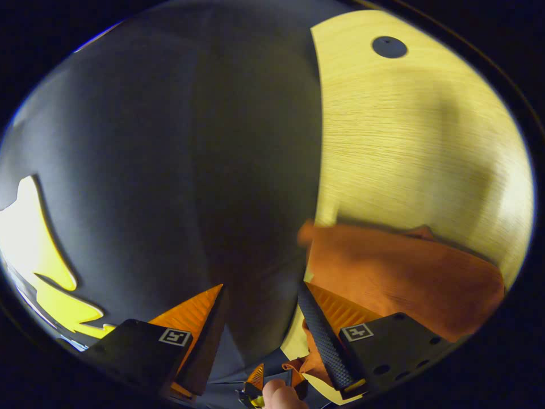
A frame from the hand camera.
In camera coordinates, pixel <398, 211> has a depth of 0.170 meters.
In camera coordinates, pixel <160, 174> has a depth of 0.133 meters.
In camera coordinates, pixel <268, 70> has a depth of 0.170 meters.
